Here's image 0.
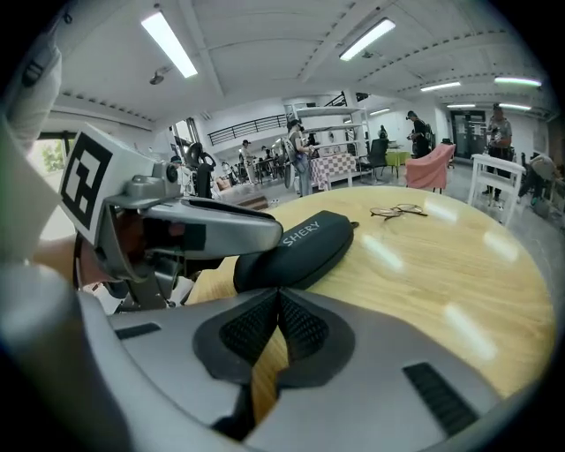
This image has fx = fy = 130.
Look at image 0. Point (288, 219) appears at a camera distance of 0.32 meters.
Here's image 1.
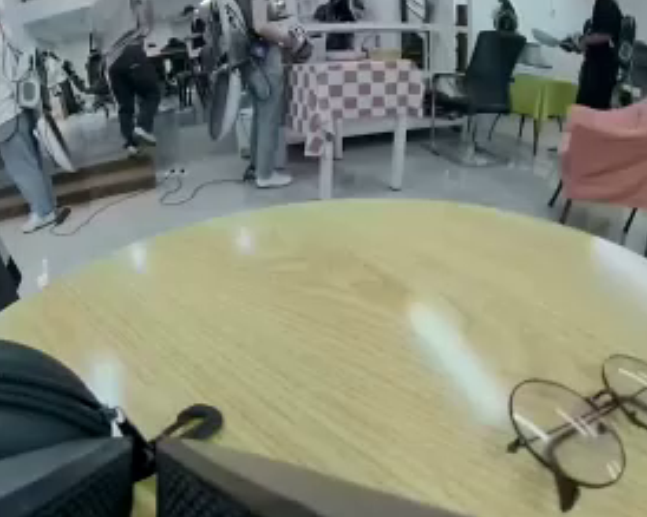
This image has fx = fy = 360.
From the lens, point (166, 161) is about 3.00 meters away.
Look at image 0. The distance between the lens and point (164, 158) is 2.11 meters.
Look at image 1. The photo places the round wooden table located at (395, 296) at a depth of 0.23 meters.
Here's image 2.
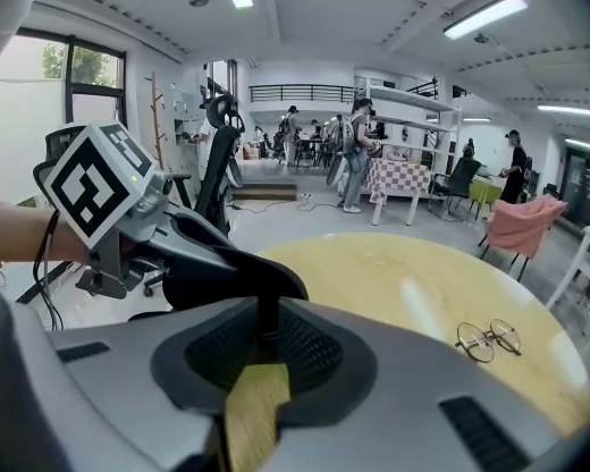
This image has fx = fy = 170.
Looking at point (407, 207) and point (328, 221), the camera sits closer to point (328, 221).
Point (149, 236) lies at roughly 0.11 meters from the camera.
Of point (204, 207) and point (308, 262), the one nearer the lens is point (308, 262).
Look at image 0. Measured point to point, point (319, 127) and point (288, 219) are 3.13 meters apart.
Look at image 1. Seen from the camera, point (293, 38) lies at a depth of 1.91 meters.
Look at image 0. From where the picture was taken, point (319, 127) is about 2.50 meters away.
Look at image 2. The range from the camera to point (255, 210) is 2.44 meters.
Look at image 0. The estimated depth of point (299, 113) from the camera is 2.42 meters.
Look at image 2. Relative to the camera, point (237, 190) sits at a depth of 2.90 meters.
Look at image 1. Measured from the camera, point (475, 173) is 2.79 meters away.
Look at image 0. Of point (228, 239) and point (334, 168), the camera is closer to point (228, 239).
